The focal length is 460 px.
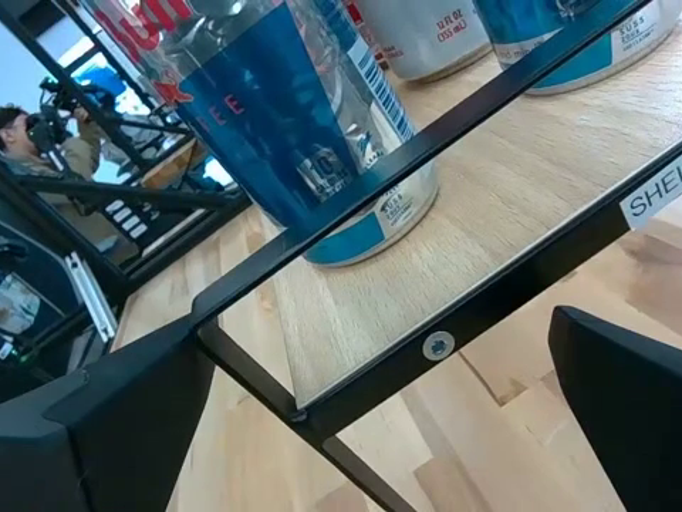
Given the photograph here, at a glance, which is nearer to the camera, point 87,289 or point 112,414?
point 112,414

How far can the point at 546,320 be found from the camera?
0.893 ft

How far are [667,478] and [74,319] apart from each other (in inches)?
35.04

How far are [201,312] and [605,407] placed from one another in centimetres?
8.3

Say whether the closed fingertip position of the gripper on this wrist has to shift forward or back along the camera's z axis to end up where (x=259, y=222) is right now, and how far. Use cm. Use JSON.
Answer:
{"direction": "forward", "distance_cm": 56.8}

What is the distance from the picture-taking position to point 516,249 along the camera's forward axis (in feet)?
0.352

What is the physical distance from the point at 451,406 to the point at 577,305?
3.75 inches

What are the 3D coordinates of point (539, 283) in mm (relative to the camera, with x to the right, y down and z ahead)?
(46, 6, 105)

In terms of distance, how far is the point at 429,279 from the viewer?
11.6cm

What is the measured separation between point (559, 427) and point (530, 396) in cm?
2.3

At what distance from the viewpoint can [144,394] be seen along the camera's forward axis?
0.075m

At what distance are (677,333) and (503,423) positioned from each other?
3.80 inches

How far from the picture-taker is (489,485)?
22.2 centimetres

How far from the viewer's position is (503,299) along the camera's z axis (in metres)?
0.105

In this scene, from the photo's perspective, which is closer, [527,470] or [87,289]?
[527,470]

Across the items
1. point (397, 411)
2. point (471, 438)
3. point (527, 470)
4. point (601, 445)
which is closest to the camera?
point (601, 445)

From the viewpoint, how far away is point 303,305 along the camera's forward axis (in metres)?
0.140

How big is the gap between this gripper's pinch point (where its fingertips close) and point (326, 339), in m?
0.022

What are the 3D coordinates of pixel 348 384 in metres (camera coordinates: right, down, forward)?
(0.002, 0.030, 0.106)

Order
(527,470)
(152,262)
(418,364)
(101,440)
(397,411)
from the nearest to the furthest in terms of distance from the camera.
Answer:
(101,440) → (418,364) → (527,470) → (397,411) → (152,262)

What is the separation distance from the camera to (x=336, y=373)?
0.362 ft

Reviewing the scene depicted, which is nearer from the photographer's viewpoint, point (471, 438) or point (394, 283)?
point (394, 283)

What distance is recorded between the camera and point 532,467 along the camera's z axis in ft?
0.711

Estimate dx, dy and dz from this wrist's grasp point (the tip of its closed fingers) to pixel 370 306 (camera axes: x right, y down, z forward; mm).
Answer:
(-5, -6, 13)

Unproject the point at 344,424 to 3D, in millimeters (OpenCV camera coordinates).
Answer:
(1, 40, 110)

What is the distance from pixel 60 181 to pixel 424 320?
2.557 ft

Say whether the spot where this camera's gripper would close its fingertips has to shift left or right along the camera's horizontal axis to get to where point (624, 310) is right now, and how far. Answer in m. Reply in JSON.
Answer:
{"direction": "right", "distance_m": 0.142}
